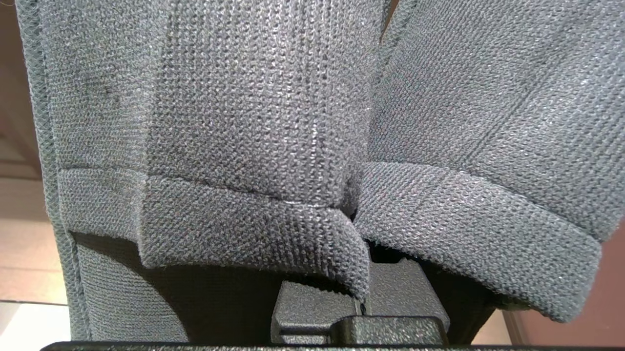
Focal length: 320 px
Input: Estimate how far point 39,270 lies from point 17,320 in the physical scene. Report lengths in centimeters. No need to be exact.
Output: 36 cm
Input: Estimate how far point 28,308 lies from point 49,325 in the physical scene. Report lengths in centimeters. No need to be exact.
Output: 5 cm
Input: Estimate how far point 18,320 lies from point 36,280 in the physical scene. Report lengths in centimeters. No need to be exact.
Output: 35 cm
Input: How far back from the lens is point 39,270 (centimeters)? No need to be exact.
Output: 71 cm
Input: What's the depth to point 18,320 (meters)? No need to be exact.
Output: 0.42 m
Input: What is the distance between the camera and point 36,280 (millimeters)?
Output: 692 mm
